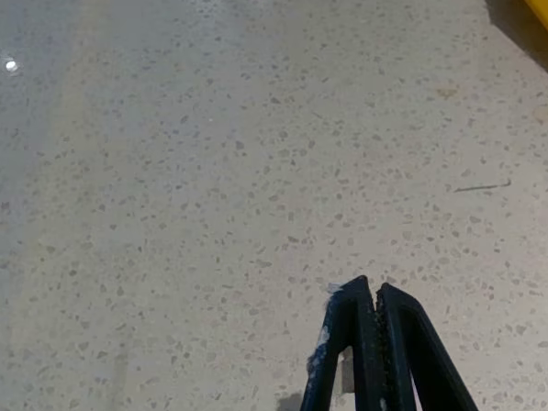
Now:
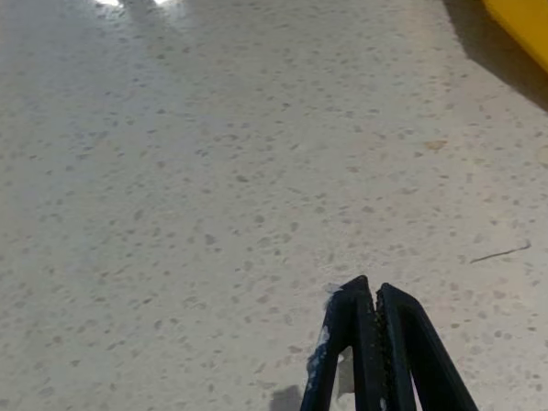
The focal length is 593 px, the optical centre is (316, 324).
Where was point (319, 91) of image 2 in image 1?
[355, 37]
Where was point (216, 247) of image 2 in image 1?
[243, 153]
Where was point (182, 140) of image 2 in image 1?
[230, 65]
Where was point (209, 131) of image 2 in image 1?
[255, 60]
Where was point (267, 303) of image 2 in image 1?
[277, 201]
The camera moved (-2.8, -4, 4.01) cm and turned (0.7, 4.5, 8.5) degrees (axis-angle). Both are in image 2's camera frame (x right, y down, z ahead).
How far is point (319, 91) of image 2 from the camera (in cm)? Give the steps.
Match in image 1: (355, 37)
Lens distortion: small
Corrected for the turn = (355, 37) rotated by (-0.7, -4.5, -8.5) degrees = (266, 47)
Shift in x = 266 - 319 = -53 px
Pixels from centre = 266 - 316 = -50 px
Depth = (focal length * move right - pixels from centre * move ahead) / shift = (593 * (-2.8) - (-50) * 4.01) / (-53) = (-1660.4 - (-200.5)) / (-53) = -1459.9 / (-53) = 27.5 cm
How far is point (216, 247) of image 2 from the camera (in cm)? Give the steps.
Match in image 1: (243, 153)
Lens distortion: small
Corrected for the turn = (243, 153) rotated by (-0.7, -4.5, -8.5) degrees = (171, 175)
Shift in y = 175 - 247 = -72 px
Pixels from centre = 175 - 324 = -149 px
Depth = (focal length * move down - pixels from centre * move ahead) / shift = (593 * (-4) - (-149) * 4.01) / (-72) = (-2372 - (-597.49)) / (-72) = -1774.51 / (-72) = 24.6 cm
